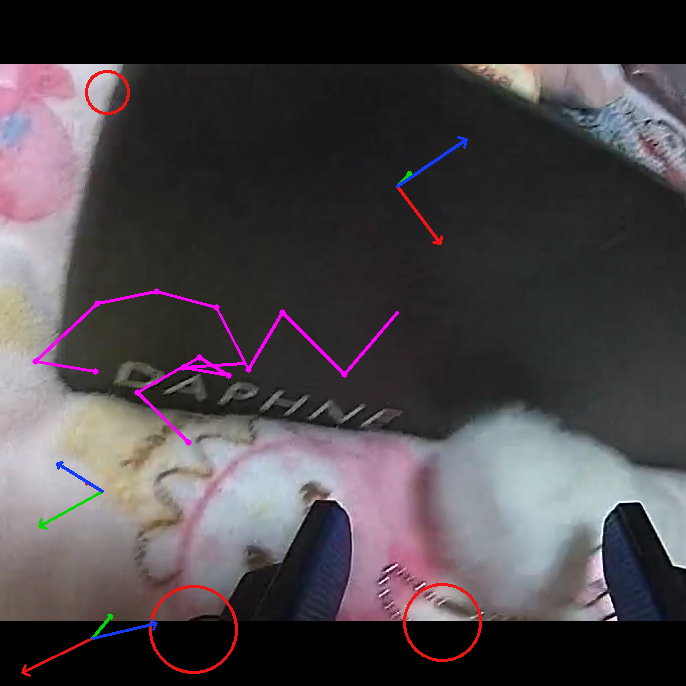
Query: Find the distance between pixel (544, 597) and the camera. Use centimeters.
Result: about 12.3 centimeters
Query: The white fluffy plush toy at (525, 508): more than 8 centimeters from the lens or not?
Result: yes
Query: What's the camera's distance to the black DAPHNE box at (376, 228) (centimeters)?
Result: about 8.2 centimeters
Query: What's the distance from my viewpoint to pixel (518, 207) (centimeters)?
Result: about 7.8 centimeters
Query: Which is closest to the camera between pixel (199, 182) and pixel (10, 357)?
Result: pixel (199, 182)
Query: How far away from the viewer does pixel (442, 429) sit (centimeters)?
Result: about 14.2 centimeters
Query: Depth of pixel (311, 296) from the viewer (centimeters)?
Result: about 9.5 centimeters
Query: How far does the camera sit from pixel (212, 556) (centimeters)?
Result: about 11.3 centimeters
